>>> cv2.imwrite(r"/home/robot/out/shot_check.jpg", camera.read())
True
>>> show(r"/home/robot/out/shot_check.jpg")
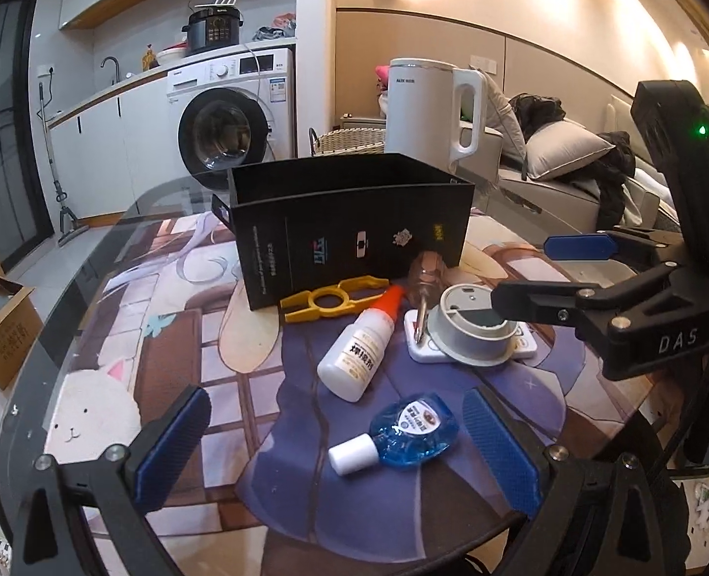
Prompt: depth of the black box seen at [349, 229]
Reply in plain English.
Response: The black box seen at [349, 229] appears at a camera distance of 7.5 inches.

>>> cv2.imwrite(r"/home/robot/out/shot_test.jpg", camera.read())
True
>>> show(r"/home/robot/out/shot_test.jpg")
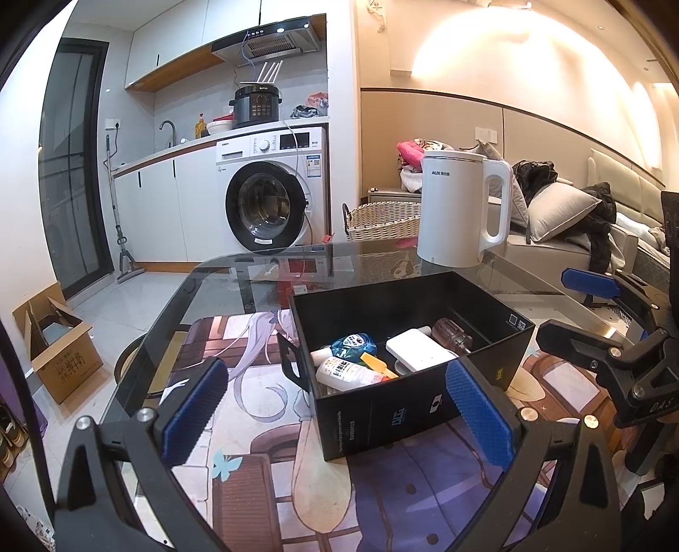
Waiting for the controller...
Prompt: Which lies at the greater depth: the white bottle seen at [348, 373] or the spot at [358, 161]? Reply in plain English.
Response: Between the white bottle seen at [348, 373] and the spot at [358, 161], the one lying at greater depth is the spot at [358, 161].

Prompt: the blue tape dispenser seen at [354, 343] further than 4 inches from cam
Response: Yes

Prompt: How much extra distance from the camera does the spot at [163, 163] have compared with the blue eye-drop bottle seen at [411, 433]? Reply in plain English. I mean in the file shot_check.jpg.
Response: With the blue eye-drop bottle seen at [411, 433] set to zero depth, the spot at [163, 163] sits at 45.4 inches.

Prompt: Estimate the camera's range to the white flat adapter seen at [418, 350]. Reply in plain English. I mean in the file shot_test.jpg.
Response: The white flat adapter seen at [418, 350] has a depth from the camera of 8.4 inches.

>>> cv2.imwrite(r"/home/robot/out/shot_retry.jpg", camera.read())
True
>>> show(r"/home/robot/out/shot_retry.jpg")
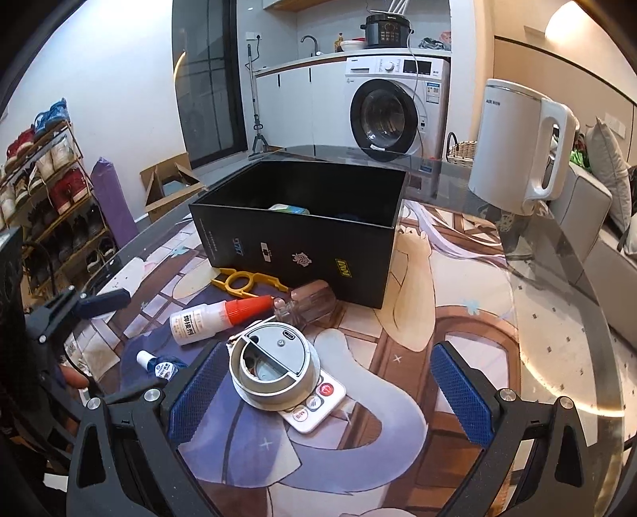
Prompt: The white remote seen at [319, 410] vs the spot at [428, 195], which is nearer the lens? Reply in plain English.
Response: Of the white remote seen at [319, 410] and the spot at [428, 195], the camera is closer to the white remote seen at [319, 410].

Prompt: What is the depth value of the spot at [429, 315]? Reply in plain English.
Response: The distance from the camera to the spot at [429, 315] is 7.2 inches.

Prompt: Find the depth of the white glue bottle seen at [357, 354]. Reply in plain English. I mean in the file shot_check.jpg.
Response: Relative to the camera, the white glue bottle seen at [357, 354] sits at a depth of 5.6 inches.

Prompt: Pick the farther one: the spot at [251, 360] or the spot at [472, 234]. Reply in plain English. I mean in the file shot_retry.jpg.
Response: Comparing the spot at [251, 360] with the spot at [472, 234], the object at greater depth is the spot at [472, 234].

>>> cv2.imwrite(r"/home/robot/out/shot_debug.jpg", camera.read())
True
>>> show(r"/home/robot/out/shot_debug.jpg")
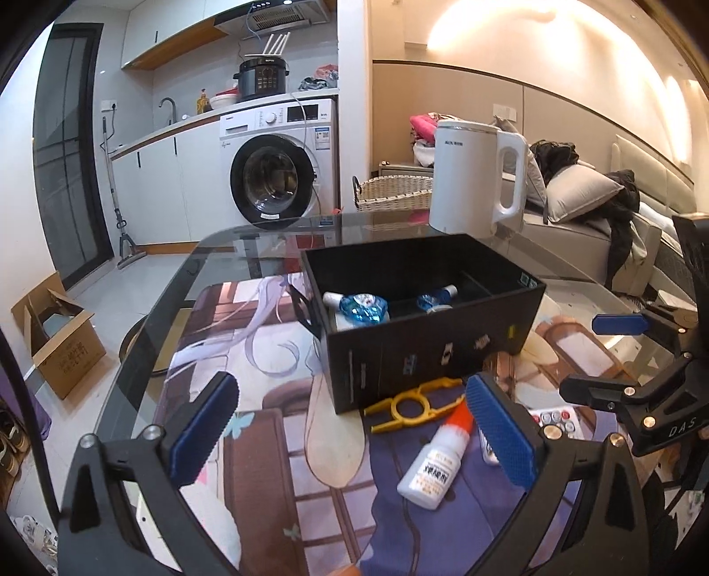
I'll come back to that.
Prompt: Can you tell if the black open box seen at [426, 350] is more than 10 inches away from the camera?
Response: No

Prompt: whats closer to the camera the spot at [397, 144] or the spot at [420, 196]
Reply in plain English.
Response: Measured from the camera, the closer of the spot at [397, 144] and the spot at [420, 196] is the spot at [420, 196].

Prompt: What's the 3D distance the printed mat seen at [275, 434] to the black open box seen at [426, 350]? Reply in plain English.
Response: Taking depth into account, the printed mat seen at [275, 434] and the black open box seen at [426, 350] are 4.5 inches apart.

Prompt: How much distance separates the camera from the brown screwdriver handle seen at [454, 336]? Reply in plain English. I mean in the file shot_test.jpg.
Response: The distance from the camera to the brown screwdriver handle seen at [454, 336] is 9.3 inches.

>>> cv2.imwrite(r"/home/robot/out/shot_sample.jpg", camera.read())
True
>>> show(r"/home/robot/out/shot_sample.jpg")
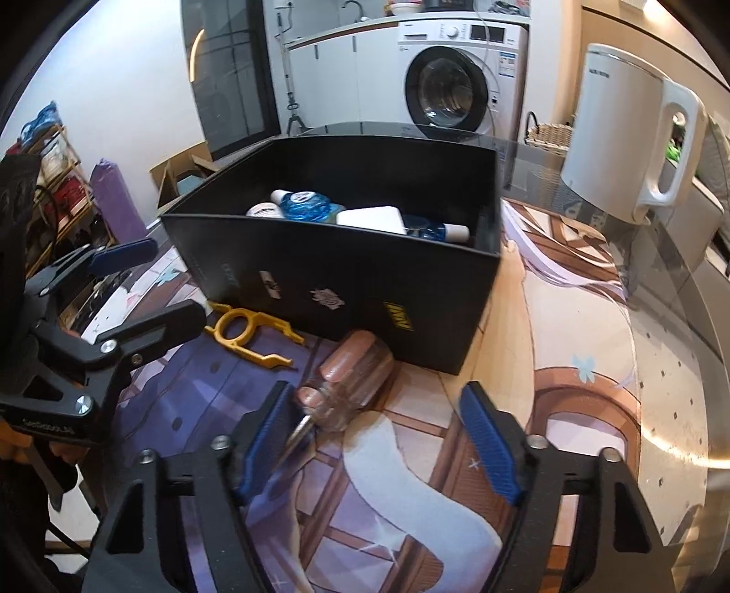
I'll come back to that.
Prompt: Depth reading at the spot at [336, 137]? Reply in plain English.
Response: The spot at [336, 137] sits 6.7 inches from the camera.

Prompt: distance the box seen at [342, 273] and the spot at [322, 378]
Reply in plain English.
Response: The actual distance between the box seen at [342, 273] and the spot at [322, 378] is close to 1.6 inches.

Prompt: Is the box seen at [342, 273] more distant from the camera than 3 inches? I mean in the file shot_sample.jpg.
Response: Yes

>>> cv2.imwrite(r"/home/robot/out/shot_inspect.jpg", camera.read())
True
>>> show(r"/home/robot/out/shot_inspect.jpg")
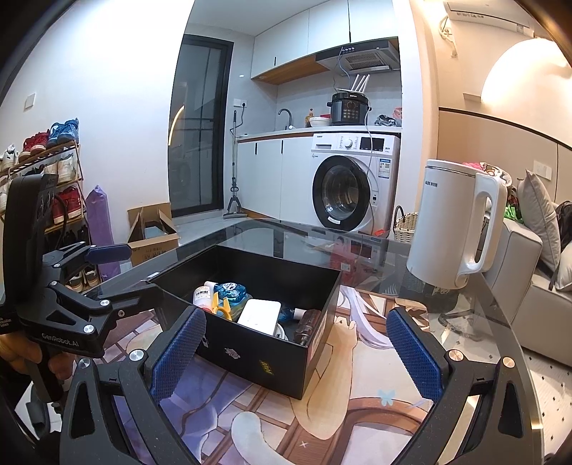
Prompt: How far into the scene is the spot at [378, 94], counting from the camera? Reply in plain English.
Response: The spot at [378, 94] sits 57.3 inches from the camera.

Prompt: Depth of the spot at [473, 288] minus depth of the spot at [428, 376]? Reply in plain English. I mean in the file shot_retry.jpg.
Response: Along the optical axis, the spot at [473, 288] is offset behind the spot at [428, 376] by 2.2 inches.

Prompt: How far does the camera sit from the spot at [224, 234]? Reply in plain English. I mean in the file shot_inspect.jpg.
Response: The spot at [224, 234] lies at roughly 23.3 inches from the camera.

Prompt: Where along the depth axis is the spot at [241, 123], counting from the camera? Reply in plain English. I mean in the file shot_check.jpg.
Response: The image puts the spot at [241, 123] at a depth of 46.7 inches.

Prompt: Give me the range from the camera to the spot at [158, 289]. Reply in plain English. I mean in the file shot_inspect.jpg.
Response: The z-distance from the camera to the spot at [158, 289] is 5.4 inches.

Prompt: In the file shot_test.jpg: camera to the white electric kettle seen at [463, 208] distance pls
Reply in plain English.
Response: The white electric kettle seen at [463, 208] sits 17.0 inches from the camera.

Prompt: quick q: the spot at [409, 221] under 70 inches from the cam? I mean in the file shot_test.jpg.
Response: Yes

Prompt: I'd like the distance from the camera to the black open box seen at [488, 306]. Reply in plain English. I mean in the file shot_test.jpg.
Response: From where the picture was taken, the black open box seen at [488, 306] is about 8.4 inches away.

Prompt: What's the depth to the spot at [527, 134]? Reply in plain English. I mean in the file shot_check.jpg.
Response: The spot at [527, 134] sits 45.9 inches from the camera.

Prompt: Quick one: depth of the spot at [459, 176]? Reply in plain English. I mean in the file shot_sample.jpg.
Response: The image puts the spot at [459, 176] at a depth of 6.4 inches.

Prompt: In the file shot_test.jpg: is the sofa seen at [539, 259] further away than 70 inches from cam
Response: No

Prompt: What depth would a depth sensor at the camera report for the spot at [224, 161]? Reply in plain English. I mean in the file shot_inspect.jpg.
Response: The spot at [224, 161] sits 86.1 inches from the camera.

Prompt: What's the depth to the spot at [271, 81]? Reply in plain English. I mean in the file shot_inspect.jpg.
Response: From the lens, the spot at [271, 81] is about 81.9 inches away.

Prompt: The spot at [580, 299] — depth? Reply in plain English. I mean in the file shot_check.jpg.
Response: In camera coordinates, the spot at [580, 299] has a depth of 3.6 inches.

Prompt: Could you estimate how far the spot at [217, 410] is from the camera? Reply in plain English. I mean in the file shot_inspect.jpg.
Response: The distance from the camera to the spot at [217, 410] is 5.5 inches.

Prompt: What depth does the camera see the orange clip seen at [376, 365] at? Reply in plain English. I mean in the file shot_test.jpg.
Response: The camera's distance to the orange clip seen at [376, 365] comes out to 7.5 inches.

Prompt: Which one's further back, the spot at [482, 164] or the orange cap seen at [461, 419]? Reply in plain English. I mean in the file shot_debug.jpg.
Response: Of the spot at [482, 164] and the orange cap seen at [461, 419], the more distant from the viewpoint is the spot at [482, 164].

